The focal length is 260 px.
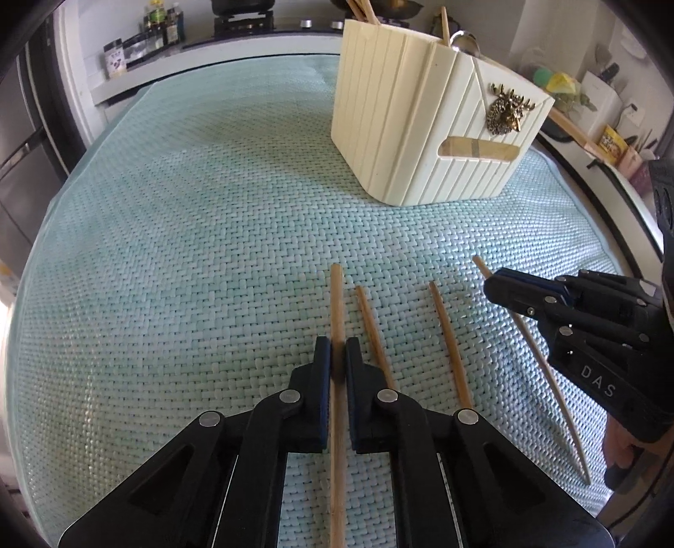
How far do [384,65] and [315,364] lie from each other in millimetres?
167

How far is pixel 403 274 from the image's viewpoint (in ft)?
0.528

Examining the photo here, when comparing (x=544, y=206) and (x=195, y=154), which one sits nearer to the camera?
(x=195, y=154)

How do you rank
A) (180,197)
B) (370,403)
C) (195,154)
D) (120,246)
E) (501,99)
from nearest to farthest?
(370,403) < (501,99) < (120,246) < (180,197) < (195,154)

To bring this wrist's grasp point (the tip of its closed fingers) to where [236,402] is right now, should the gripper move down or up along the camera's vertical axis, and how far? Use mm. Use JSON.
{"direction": "down", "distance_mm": 27}

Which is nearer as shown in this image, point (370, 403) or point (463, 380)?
point (370, 403)

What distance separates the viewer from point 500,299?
0.446 ft

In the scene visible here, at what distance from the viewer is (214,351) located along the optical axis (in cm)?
12.5

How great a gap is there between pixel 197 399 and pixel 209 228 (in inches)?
4.44

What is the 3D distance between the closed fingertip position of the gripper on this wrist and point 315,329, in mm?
14

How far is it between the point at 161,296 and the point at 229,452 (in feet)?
0.374

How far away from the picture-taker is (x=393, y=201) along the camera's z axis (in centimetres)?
18.5

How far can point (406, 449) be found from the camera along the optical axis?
5.7 centimetres

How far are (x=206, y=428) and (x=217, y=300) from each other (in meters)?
0.090

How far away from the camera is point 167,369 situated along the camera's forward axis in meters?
0.116

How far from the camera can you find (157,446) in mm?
92

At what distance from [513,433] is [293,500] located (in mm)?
130

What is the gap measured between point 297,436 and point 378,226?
0.481ft

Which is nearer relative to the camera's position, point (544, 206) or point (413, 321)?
point (413, 321)

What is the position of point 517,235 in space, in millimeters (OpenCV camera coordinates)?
(170, -40, 196)

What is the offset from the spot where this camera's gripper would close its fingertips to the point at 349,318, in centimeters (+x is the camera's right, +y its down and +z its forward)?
(0.8, -1.3, 1.2)

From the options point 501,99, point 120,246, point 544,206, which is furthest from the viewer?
point 544,206

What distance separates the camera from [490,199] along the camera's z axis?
22.0 centimetres

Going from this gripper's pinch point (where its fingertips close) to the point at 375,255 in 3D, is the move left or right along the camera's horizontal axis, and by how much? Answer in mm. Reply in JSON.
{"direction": "right", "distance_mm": 26}

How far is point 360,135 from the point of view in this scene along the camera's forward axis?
17.6 cm

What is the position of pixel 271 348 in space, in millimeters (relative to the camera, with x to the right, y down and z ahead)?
(-33, 36, 130)

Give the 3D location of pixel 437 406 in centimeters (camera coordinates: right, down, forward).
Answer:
(5.5, 6.8, 12.1)
